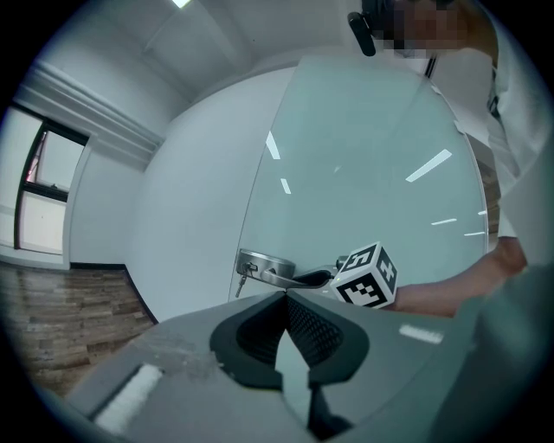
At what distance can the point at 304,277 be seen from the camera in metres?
0.278

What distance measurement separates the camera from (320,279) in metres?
0.264

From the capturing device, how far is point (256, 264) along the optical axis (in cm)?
34.6

